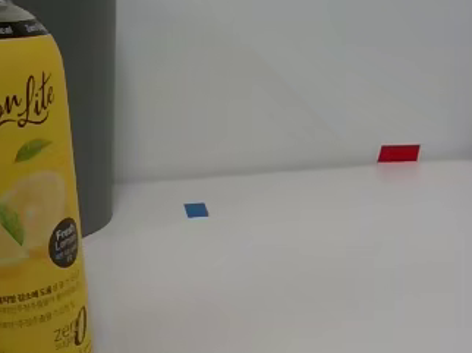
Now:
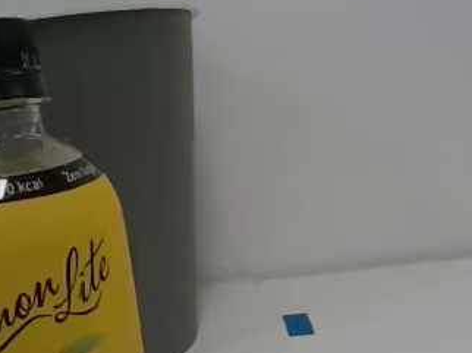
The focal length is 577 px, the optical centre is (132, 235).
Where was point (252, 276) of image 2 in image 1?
[161, 176]
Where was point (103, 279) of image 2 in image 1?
[50, 102]
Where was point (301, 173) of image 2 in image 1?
[205, 87]
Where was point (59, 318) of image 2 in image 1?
[20, 123]
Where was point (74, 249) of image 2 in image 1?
[31, 77]
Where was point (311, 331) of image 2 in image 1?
[206, 214]
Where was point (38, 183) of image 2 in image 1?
[9, 29]
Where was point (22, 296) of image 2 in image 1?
out of view
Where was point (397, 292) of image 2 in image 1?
[277, 189]
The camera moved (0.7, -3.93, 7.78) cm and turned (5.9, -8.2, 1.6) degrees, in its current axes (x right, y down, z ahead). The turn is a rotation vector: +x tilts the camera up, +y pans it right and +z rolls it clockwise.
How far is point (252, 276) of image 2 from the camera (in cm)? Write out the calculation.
Same point in image 1: (161, 176)
Lens distortion: small
Corrected for the turn = (161, 176) rotated by (-5.9, 8.2, -1.6) degrees = (244, 233)
Shift in y = 233 - 276 = -43 px
Pixels from centre = 233 - 235 = -2 px
Depth = (focal length · move down - pixels from centre · move ahead) / shift = (577 · (-3.93) - (-2) · 7.78) / (-43) = (-2267.61 - (-15.56)) / (-43) = -2252.05 / (-43) = 52.4 cm
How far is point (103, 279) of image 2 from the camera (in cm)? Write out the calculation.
Same point in image 1: (50, 102)
Lens distortion: small
Corrected for the turn = (50, 102) rotated by (-5.9, 8.2, -1.6) degrees = (131, 166)
Shift in y = 166 - 279 = -113 px
Pixels from centre = 166 - 235 = -69 px
Depth = (focal length · move down - pixels from centre · move ahead) / shift = (577 · (-3.93) - (-69) · 7.78) / (-113) = (-2267.61 - (-536.82)) / (-113) = -1730.79 / (-113) = 15.3 cm
